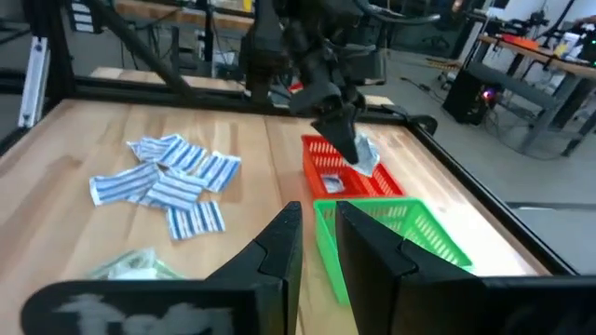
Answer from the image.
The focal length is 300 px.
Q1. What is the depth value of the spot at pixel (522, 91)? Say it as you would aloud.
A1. two hundred eighty-nine centimetres

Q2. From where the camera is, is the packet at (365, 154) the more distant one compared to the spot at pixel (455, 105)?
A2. no

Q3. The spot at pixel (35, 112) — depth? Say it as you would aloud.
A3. forty-seven centimetres

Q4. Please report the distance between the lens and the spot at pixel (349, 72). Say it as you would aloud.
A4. thirty-eight centimetres

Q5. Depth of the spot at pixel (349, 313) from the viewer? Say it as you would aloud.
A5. thirty-one centimetres

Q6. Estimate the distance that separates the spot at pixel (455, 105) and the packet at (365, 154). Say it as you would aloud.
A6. three hundred fifty-one centimetres

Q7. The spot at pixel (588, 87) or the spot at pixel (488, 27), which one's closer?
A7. the spot at pixel (588, 87)

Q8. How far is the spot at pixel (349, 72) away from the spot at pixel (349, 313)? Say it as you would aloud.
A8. twenty-eight centimetres

